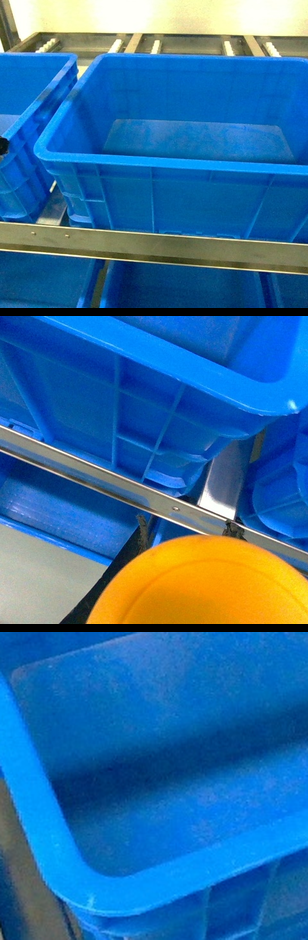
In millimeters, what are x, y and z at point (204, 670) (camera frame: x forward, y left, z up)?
(500, -42, 94)

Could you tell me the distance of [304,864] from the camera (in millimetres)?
234

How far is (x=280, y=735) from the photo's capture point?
461mm

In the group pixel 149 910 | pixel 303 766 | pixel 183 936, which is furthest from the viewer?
pixel 303 766

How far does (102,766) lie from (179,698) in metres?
0.088

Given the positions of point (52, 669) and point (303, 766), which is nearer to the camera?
point (303, 766)

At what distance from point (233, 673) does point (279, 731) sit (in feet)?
0.225

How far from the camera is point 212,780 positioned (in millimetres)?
439

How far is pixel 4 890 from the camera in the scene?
0.367 m

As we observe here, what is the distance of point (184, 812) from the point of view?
0.423 meters

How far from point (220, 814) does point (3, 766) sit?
0.215m

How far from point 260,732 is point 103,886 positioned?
0.290 meters

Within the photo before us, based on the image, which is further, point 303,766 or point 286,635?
point 286,635

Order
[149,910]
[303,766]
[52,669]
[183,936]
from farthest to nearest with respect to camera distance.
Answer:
[52,669], [303,766], [183,936], [149,910]

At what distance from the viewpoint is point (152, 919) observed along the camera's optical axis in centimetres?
21.7

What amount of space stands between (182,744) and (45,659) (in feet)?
0.457

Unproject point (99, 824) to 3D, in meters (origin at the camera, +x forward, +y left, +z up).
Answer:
(0.419, 0.037, -0.027)

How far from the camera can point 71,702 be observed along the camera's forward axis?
0.483m

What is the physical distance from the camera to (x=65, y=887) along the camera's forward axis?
20.1cm

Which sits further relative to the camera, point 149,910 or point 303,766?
point 303,766

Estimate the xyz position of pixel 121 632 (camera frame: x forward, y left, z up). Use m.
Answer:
(0.519, 0.026, 0.127)

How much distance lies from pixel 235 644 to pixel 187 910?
34.6 centimetres

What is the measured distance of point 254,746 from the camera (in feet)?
1.497
